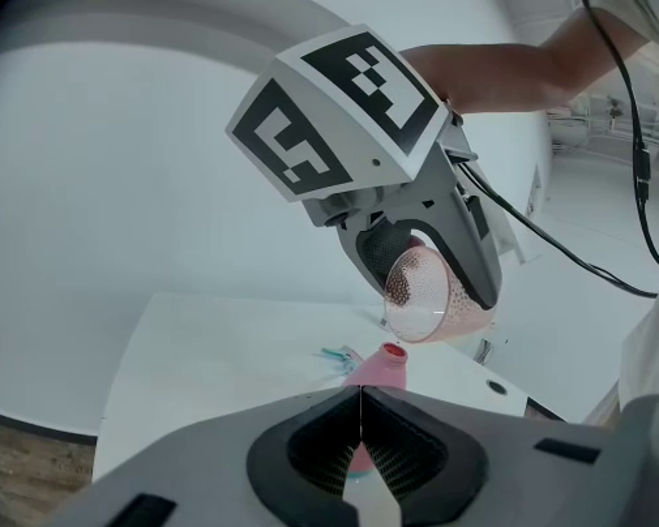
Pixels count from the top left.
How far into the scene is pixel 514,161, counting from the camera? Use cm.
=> roughly 85.2 centimetres
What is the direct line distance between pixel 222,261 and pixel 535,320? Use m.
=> roughly 2.659 metres
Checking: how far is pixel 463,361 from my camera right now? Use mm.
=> roughly 460 millimetres
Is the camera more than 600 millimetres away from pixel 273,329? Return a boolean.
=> false
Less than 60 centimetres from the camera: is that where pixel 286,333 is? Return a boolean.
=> true
